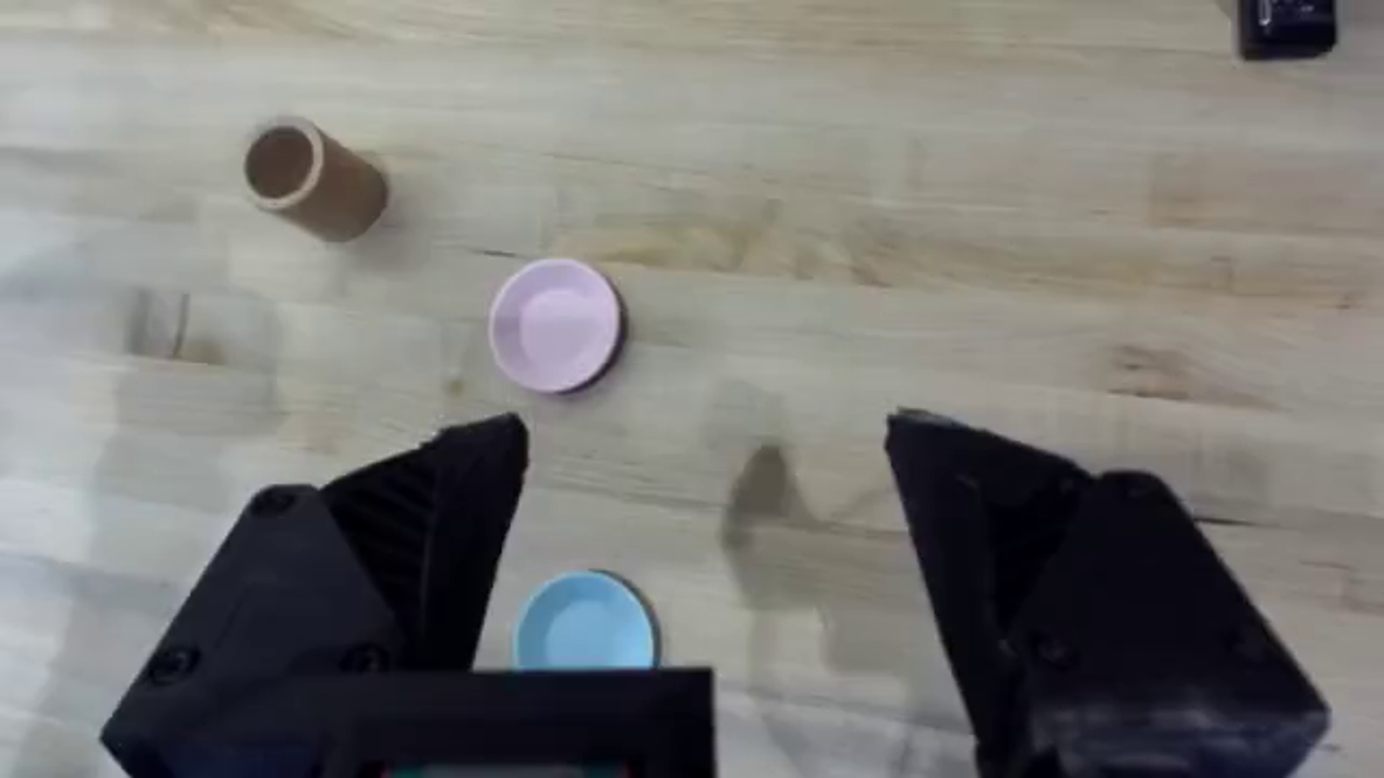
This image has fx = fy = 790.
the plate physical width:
82 mm
